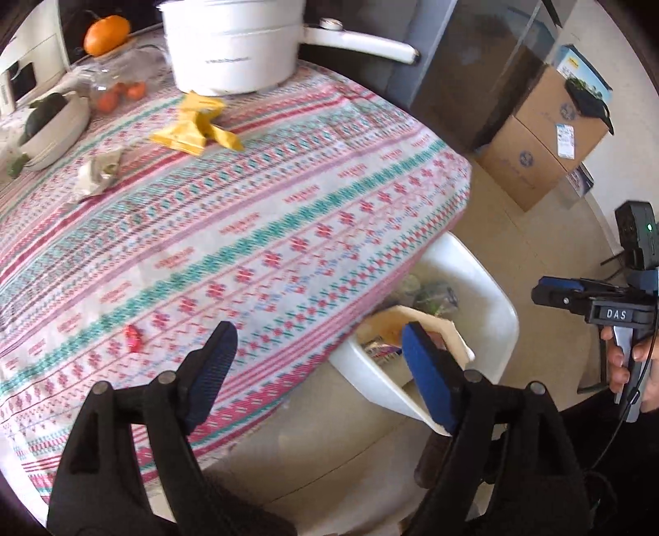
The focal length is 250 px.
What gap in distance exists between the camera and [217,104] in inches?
10.42

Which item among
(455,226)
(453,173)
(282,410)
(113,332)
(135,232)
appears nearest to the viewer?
(113,332)

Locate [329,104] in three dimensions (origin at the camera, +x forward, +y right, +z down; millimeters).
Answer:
(338, 16, -238)

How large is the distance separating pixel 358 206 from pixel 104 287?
27.1cm

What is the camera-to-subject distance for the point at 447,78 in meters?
0.386

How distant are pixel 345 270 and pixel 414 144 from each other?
23.4cm

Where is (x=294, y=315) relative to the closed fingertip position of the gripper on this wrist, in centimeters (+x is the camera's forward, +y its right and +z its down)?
(7.2, -2.0, 1.0)

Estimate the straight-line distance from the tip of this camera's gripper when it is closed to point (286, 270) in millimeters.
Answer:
95

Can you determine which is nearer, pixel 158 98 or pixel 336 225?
pixel 336 225

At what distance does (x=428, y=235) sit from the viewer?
0.252 m

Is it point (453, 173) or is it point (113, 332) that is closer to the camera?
point (113, 332)

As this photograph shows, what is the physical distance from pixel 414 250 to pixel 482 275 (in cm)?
16.6

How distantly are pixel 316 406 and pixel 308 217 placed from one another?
37.9 centimetres

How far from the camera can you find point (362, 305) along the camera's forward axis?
0.213 meters

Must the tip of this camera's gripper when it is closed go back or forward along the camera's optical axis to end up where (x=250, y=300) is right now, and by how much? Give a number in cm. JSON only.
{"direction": "forward", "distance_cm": 7.2}

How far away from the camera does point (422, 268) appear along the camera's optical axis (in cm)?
40.6

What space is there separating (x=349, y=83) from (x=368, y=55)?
0.138 metres

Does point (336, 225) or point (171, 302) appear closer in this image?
point (171, 302)

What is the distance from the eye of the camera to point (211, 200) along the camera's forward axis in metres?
0.237

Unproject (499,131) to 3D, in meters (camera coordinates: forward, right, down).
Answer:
(0.729, 0.727, -0.517)

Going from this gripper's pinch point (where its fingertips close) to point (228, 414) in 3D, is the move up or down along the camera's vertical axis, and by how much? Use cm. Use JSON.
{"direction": "down", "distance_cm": 8.8}

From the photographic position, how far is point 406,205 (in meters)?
0.268

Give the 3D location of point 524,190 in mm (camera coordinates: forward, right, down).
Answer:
(776, 870, -294)

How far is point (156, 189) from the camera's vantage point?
23.4cm

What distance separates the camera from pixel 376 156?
0.979 feet

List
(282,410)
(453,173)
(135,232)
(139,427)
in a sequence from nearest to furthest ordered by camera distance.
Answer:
(139,427), (135,232), (453,173), (282,410)

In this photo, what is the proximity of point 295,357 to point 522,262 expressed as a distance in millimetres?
919
